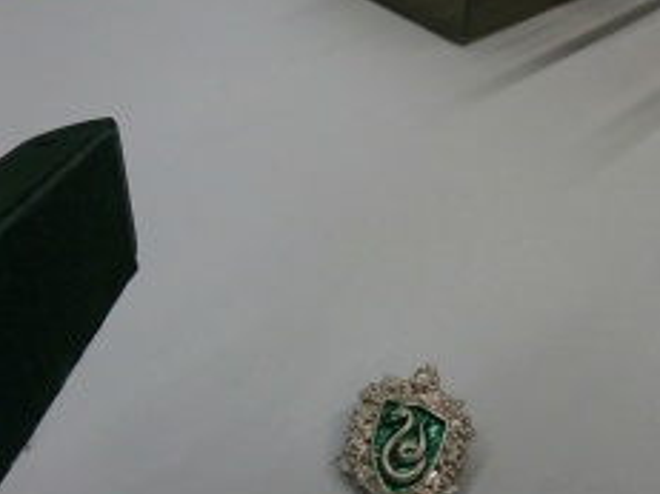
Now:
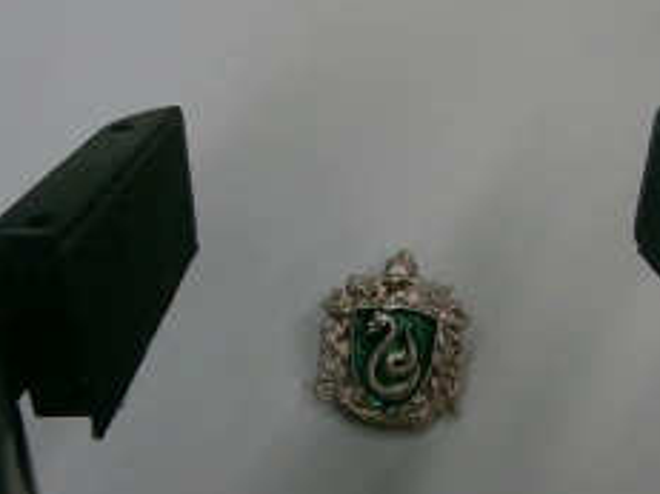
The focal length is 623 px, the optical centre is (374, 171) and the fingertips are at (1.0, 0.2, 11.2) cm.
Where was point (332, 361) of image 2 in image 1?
[357, 439]
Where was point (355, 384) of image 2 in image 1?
[371, 462]
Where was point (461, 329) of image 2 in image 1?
[467, 438]
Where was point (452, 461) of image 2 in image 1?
out of view
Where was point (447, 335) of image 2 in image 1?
[453, 439]
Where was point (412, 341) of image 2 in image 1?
[424, 436]
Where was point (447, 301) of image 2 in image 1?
[458, 411]
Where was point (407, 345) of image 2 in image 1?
[419, 438]
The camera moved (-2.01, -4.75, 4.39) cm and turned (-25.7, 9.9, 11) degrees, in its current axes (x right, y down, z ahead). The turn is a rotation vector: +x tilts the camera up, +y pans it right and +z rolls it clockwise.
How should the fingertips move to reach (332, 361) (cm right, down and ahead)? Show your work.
Match in image 1: (357, 439)
Lens distortion: small
Corrected for the turn = (357, 439) rotated by (25.7, -9.9, -11) degrees = (275, 156)
Disparity in y = 156 − 361 = -205 px
Pixels from centre = 156 − 171 = -15 px
Depth = (focal length × move down − pixels from centre × move ahead) ÷ disparity = (623 × (-4.75) − (-15) × 4.39) ÷ (-205) = (-2959.25 − (-65.85)) ÷ (-205) = -2893.4 ÷ (-205) = 14.1 cm
Right of the camera = (x − centre x) × depth ÷ focal length = (332 − 374) × 14.1 ÷ 623 = -1.0 cm
Down from the camera = (y − centre y) × depth ÷ focal length = (361 − 171) × 14.1 ÷ 623 = 4.3 cm
Offset = (right, down, depth) − fingertips = (-1.0, 4.3, 14.1) − (1.0, 0.2, 11.2) = (-2.0, 4.1, 2.9) cm
Between the fingers? no
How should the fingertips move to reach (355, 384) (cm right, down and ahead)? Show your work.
Match in image 1: (371, 462)
Lens distortion: small
Corrected for the turn = (371, 462) rotated by (25.7, -9.9, -11) degrees = (292, 172)
Disparity in y = 172 − 384 = -212 px
Pixels from centre = 172 − 171 = 1 px
Depth = (focal length × move down − pixels from centre × move ahead) ÷ disparity = (623 × (-4.75) − 1 × 4.39) ÷ (-212) = (-2959.25 − 4.39) ÷ (-212) = -2963.64 ÷ (-212) = 14.0 cm
Right of the camera = (x − centre x) × depth ÷ focal length = (355 − 374) × 14.0 ÷ 623 = -0.4 cm
Down from the camera = (y − centre y) × depth ÷ focal length = (384 − 171) × 14.0 ÷ 623 = 4.8 cm
Offset = (right, down, depth) − fingertips = (-0.4, 4.8, 14.0) − (1.0, 0.2, 11.2) = (-1.4, 4.6, 2.8) cm
Between the fingers? no
